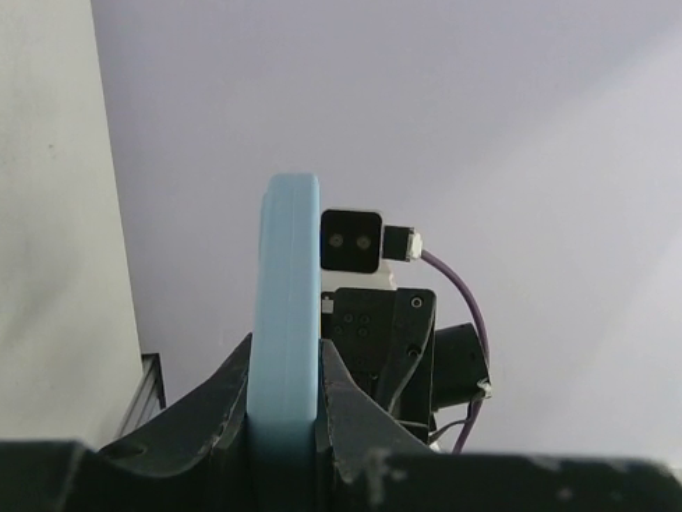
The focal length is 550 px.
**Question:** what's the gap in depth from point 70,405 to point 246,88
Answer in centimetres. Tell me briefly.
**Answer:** Roughly 23.6 centimeters.

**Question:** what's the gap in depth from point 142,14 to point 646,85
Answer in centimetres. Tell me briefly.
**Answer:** Roughly 12.8 centimeters.

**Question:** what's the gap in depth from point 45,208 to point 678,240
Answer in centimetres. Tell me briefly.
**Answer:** Roughly 42.3 centimeters.

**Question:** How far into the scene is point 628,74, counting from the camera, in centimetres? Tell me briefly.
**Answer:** 78.6 centimeters or so.

